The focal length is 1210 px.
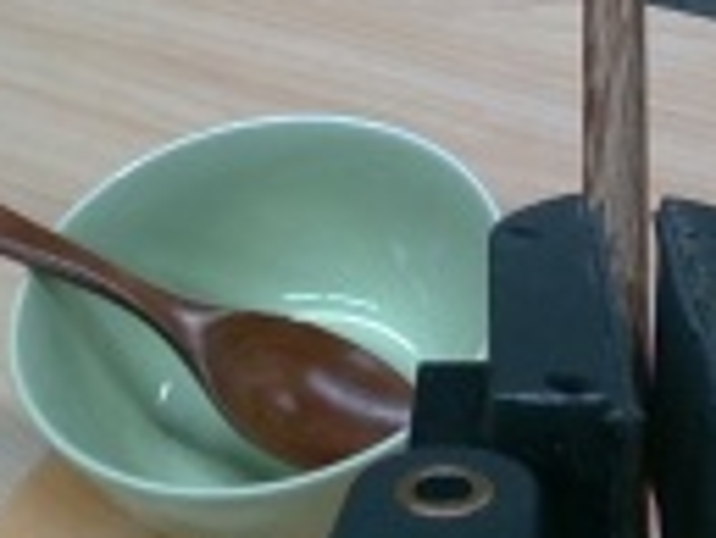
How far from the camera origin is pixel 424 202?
326 mm

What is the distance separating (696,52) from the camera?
0.44 meters

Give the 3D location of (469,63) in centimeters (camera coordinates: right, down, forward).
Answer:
(4.3, -7.8, 45.2)

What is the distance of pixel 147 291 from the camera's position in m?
0.31

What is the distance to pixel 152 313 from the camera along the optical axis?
12.23 inches

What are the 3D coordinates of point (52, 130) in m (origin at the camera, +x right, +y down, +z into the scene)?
(-0.110, -0.052, 0.461)

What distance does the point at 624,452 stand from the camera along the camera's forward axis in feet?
0.25

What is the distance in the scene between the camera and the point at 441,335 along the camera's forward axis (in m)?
0.33

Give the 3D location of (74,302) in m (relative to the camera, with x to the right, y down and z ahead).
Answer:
(-0.071, 0.008, 0.323)

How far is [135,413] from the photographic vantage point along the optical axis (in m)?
0.34

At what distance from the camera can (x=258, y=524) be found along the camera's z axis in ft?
0.89

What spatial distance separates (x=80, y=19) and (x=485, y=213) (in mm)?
265

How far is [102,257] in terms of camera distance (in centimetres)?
31.4

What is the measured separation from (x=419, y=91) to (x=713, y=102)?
0.11 m
